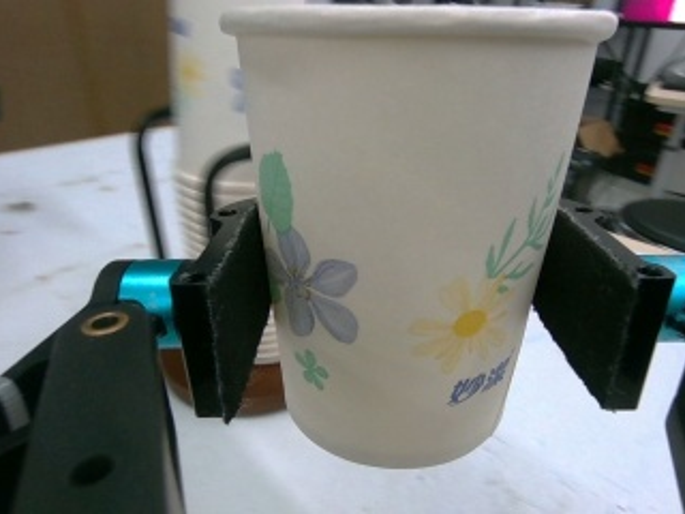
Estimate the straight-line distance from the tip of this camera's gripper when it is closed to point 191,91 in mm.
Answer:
128

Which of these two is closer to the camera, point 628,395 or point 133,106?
point 628,395

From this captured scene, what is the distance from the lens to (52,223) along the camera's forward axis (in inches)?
16.11

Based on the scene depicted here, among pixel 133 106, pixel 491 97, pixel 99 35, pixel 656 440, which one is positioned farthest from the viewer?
pixel 133 106

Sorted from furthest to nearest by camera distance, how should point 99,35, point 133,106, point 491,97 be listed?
point 133,106 > point 99,35 > point 491,97

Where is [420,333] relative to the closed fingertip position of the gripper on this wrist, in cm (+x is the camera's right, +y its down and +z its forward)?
(-0.1, 0.6, -3.5)

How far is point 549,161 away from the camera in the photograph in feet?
0.232

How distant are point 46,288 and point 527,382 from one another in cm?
31.2

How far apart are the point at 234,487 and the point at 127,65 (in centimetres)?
209.2

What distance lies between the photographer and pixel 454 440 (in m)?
0.092

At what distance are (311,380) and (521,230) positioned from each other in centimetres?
4.8

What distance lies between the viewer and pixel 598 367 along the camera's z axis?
2.98 inches

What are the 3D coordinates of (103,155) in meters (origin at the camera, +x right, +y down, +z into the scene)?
(-0.291, -0.124, 0.580)

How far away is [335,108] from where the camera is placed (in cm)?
6.4

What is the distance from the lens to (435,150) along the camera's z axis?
0.064 meters

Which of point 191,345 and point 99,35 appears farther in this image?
point 99,35

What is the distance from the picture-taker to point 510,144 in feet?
0.214

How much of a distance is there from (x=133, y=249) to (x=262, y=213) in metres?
0.323

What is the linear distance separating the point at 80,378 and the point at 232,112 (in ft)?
0.481

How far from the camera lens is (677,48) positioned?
195.8 centimetres

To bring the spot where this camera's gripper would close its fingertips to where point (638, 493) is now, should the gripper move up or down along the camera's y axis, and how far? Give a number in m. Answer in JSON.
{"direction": "down", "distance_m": 0.095}

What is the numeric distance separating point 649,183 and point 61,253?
2.636m

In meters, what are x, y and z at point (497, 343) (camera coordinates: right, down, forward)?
(0.028, 0.016, 0.083)

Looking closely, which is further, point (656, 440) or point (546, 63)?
point (656, 440)

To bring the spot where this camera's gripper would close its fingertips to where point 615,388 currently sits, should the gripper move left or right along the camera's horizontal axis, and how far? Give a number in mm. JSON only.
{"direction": "right", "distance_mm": 30}

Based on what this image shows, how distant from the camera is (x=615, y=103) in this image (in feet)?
7.480

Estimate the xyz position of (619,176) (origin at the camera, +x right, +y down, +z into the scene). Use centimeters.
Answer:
(146.8, -42.5, 238.5)
